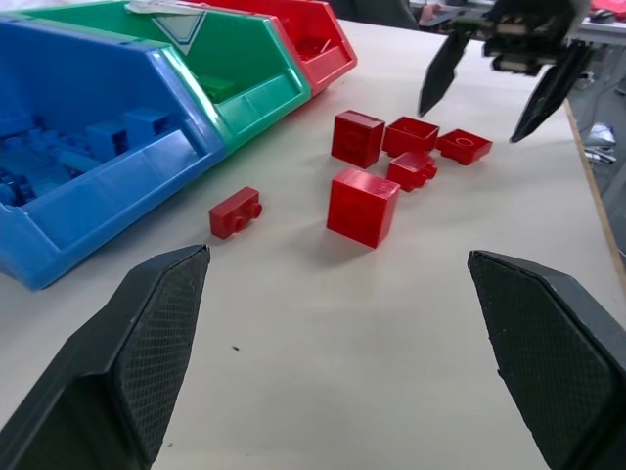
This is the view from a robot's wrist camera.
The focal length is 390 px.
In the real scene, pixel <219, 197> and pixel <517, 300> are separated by 198 mm, point to point.
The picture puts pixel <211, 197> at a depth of 245 mm.
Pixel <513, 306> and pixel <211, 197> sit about 199 mm from each other.
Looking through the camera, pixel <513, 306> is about 82 mm away.
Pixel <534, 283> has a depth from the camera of 76 mm.
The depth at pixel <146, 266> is 79 mm.
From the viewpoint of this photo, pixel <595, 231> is 245 mm away.
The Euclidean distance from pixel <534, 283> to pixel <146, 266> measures 78 mm.
